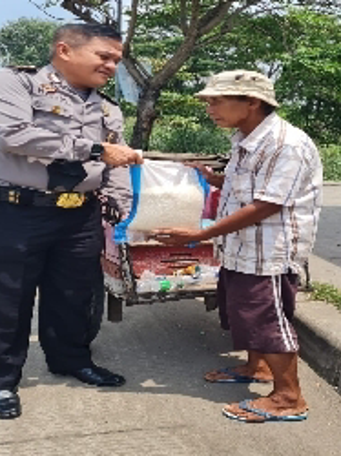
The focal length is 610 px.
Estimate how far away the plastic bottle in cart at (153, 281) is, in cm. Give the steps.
Edges: (135, 280), (175, 279)
True span: about 21.3 cm
Apparent span = sqrt((175 - 135)^2 + (280 - 279)^2) = 40 px
Depth = focal length * true span / apparent span = 610 * 21.3 / 40 = 324.8 cm
